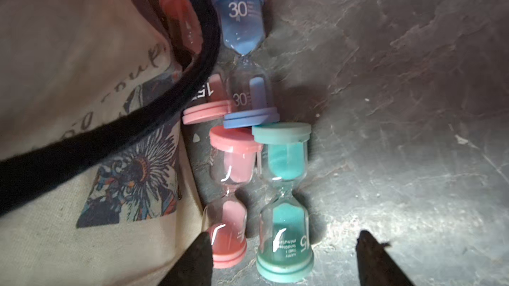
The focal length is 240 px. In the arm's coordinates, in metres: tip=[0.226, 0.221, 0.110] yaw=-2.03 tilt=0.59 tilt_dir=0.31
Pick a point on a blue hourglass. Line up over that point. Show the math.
Blue hourglass: pixel (244, 50)
Spot straight below the gripper: (338, 176)
Gap right in the picture: about -0.068 m
Gap up in the picture: about 0.091 m
Picture right, in the arm's axes = (cos(yaw), sin(yaw)) = (cos(-2.03), sin(-2.03)) = (-0.443, -0.896)
Picture up, in the arm's axes = (-sin(yaw), cos(yaw)) = (0.896, -0.443)
Move = gap right * picture right + gap up * picture up = -0.068 * (-0.443, -0.896) + 0.091 * (0.896, -0.443) = (0.112, 0.021) m
Target = tip + move = (0.226, 0.221) + (0.112, 0.021) = (0.338, 0.242) m
Distance to move = sqrt(0.112^2 + 0.021^2) = 0.114 m
Lined up to begin with (within 0.02 m)? 0.114 >= 0.02, so no
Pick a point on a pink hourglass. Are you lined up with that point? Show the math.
Pink hourglass: pixel (229, 195)
Spot straight below the gripper: (338, 176)
Gap right in the picture: about -0.089 m
Gap up in the picture: about -0.022 m
Picture right, in the arm's axes = (cos(yaw), sin(yaw)) = (cos(-2.03), sin(-2.03)) = (-0.443, -0.896)
Picture up, in the arm's axes = (-sin(yaw), cos(yaw)) = (0.896, -0.443)
Move = gap right * picture right + gap up * picture up = -0.089 * (-0.443, -0.896) + (-0.022) * (0.896, -0.443) = (0.020, 0.089) m
Target = tip + move = (0.226, 0.221) + (0.020, 0.089) = (0.246, 0.310) m
Distance to move = sqrt(0.020^2 + 0.089^2) = 0.091 m
Lined up (within 0.02 m)? 0.091 >= 0.02, so no
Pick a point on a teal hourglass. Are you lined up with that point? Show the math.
Teal hourglass: pixel (286, 198)
Spot straight below the gripper: (338, 176)
Gap right in the picture: about -0.035 m
Gap up in the picture: about -0.014 m
Picture right, in the arm's axes = (cos(yaw), sin(yaw)) = (cos(-2.03), sin(-2.03)) = (-0.443, -0.896)
Picture up, in the arm's axes = (-sin(yaw), cos(yaw)) = (0.896, -0.443)
Move = gap right * picture right + gap up * picture up = -0.035 * (-0.443, -0.896) + (-0.014) * (0.896, -0.443) = (0.003, 0.038) m
Target = tip + move = (0.226, 0.221) + (0.003, 0.038) = (0.229, 0.259) m
Distance to move = sqrt(0.003^2 + 0.038^2) = 0.038 m
Lined up (within 0.02 m)? 0.038 >= 0.02, so no
